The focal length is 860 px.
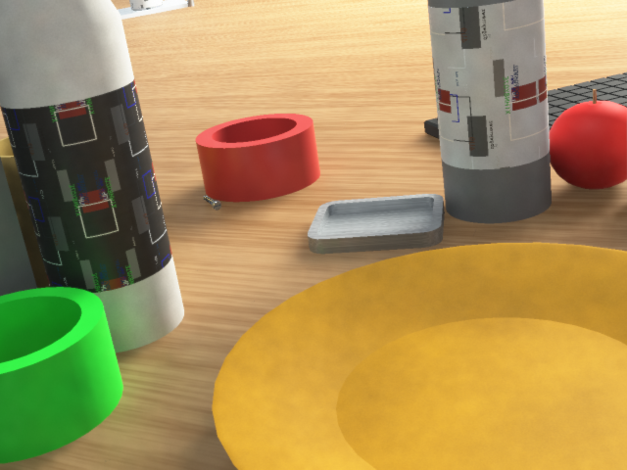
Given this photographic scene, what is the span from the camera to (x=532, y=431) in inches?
14.81

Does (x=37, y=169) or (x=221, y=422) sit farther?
(x=37, y=169)

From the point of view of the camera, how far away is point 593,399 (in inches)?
15.44

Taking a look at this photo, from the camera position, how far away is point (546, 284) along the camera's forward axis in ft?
1.588

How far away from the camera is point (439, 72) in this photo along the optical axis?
23.39 inches

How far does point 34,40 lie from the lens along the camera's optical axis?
0.438 metres

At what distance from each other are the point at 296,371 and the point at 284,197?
30.8cm

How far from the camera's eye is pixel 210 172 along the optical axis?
0.738 meters

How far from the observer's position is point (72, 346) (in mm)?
415

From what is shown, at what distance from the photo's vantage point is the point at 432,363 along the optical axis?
0.439 metres

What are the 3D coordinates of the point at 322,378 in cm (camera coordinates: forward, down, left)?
(43.4, 7.2, -0.5)

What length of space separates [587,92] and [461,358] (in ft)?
1.585

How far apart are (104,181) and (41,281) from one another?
0.139m

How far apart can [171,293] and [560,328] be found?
0.738 ft

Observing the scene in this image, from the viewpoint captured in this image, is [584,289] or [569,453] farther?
[584,289]

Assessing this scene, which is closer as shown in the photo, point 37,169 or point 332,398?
point 332,398

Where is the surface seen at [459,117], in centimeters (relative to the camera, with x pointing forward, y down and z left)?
(59.1, -8.0, -9.9)

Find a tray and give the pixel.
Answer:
[377, 224]
